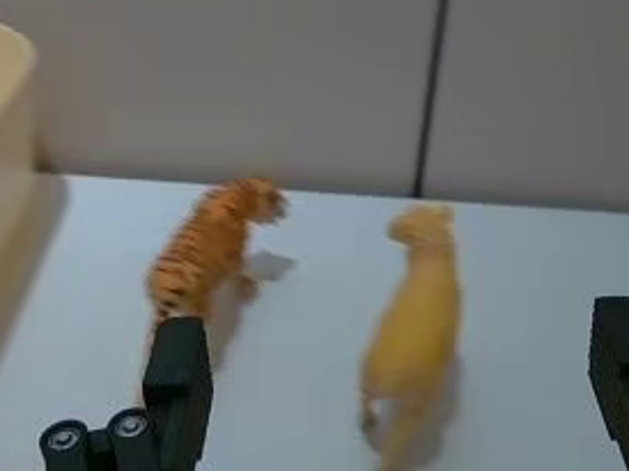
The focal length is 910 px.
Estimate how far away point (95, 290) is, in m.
0.394
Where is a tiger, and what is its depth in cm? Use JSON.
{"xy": [212, 244], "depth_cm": 34.9}
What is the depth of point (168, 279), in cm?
32.6
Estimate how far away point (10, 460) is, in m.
0.316
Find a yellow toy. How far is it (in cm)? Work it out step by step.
Location: (412, 334)
Opposite edges: (372, 334), (458, 351)
Apparent size = √((458 - 372)² + (351 - 334)²) = 88 px
Real size ≈ 3.0 cm
Distance from the camera = focal length · real size / apparent size = 910 · 3.0 / 88 = 31.0 cm
